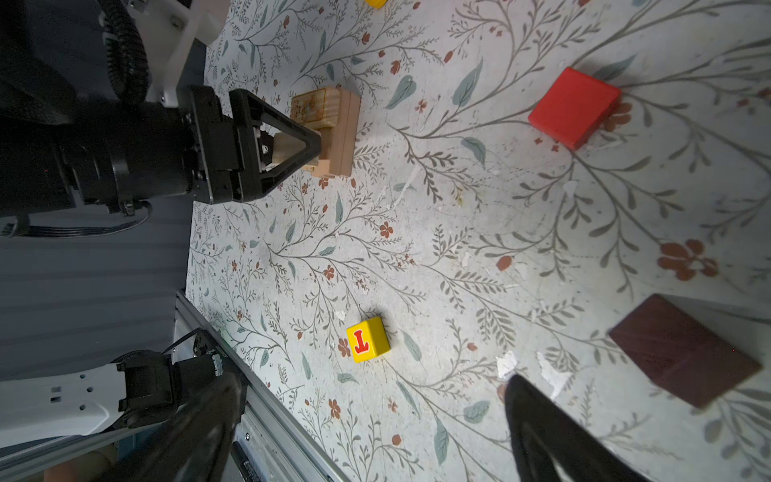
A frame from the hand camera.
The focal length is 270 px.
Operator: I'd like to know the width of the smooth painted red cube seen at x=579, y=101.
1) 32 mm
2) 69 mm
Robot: 1
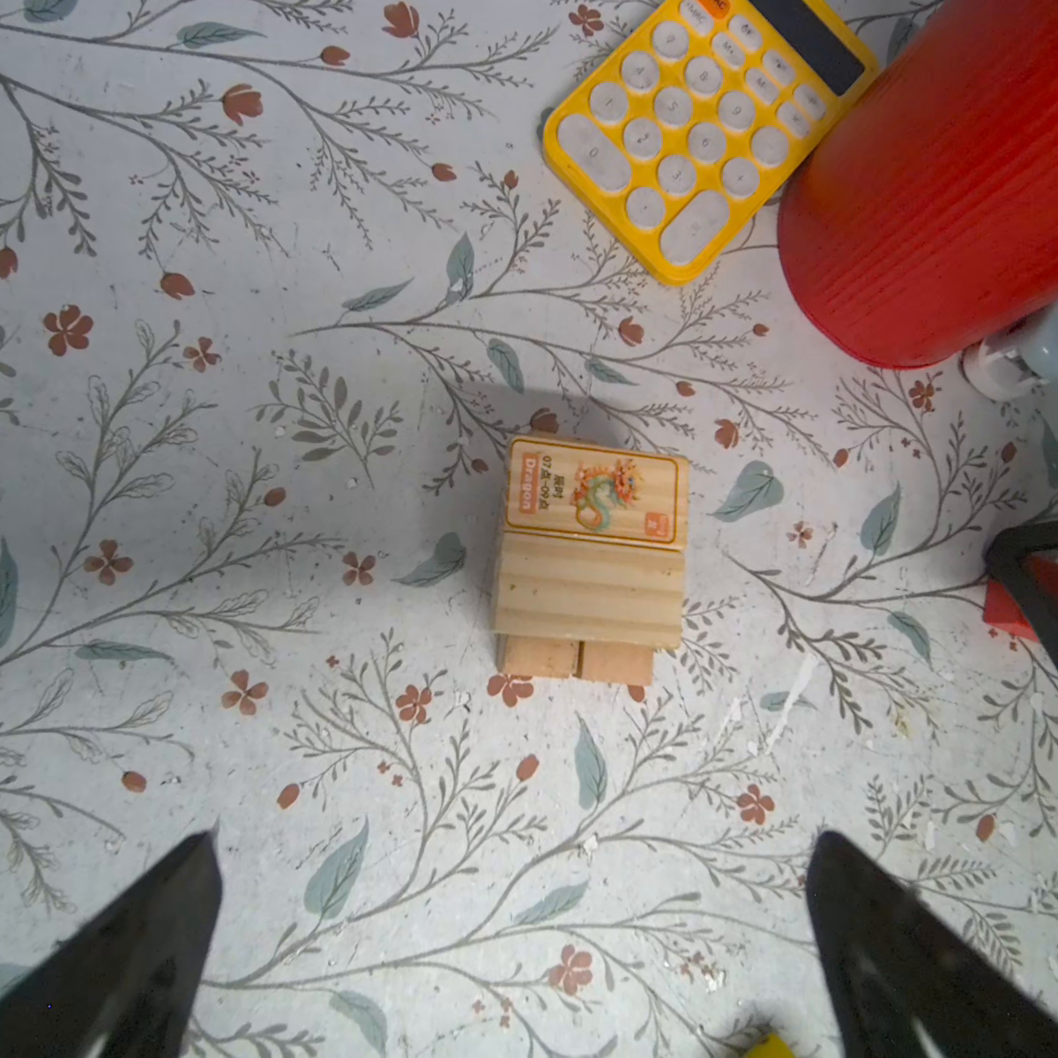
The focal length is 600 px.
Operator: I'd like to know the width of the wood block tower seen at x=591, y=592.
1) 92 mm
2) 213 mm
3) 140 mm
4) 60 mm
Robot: 4
